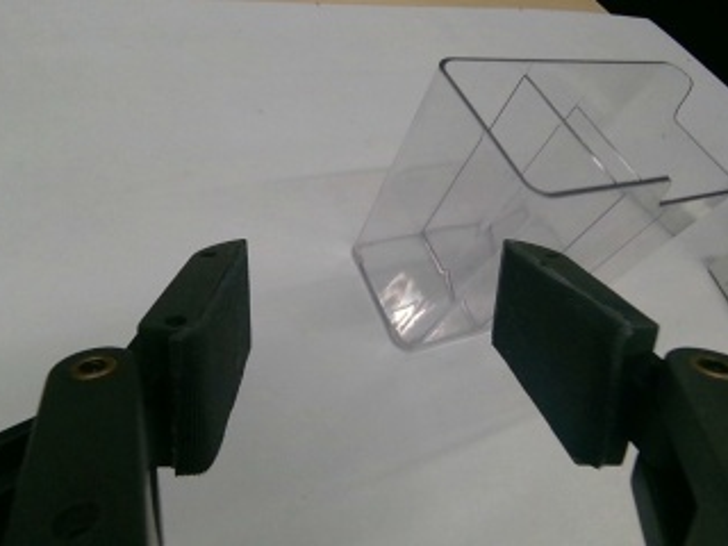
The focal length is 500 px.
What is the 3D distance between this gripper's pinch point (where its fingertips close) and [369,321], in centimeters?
11.0

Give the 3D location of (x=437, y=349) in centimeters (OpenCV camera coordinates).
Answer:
(3.3, 3.4, 22.3)

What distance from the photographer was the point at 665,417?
0.228ft

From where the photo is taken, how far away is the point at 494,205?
15.0 cm

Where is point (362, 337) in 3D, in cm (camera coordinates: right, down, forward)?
(-0.1, 2.8, 21.4)

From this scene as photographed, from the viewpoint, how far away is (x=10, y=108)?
22.4cm

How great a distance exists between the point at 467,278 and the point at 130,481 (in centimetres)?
13.7

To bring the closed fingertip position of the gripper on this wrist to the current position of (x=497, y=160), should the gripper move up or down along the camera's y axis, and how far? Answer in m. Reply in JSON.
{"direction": "up", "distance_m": 0.035}

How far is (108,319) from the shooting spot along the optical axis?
184 mm

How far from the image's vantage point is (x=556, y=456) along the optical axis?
211 millimetres

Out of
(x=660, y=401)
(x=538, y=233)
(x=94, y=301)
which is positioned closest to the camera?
(x=660, y=401)

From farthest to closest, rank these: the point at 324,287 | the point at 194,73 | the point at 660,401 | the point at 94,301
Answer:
the point at 194,73 → the point at 324,287 → the point at 94,301 → the point at 660,401

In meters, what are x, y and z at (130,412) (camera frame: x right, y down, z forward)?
(-0.029, 0.018, 0.060)

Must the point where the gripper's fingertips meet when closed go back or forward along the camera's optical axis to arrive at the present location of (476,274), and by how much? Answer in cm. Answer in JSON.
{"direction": "forward", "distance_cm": 5.7}

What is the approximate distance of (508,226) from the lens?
0.15 m

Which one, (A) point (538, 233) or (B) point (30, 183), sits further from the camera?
(B) point (30, 183)

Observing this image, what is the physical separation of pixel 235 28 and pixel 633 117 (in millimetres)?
236

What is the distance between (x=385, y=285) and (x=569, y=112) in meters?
0.11

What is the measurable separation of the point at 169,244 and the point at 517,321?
6.31 inches

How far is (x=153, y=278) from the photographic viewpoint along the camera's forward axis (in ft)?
0.65

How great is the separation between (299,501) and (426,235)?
105 millimetres

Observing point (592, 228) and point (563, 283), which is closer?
point (563, 283)

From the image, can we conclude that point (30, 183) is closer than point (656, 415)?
No

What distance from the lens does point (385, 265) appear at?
213 mm

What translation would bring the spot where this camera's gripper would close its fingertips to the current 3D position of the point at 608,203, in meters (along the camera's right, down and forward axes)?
(0.072, -0.024, 0.046)

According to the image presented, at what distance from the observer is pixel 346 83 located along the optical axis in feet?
1.03

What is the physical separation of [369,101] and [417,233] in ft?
0.50
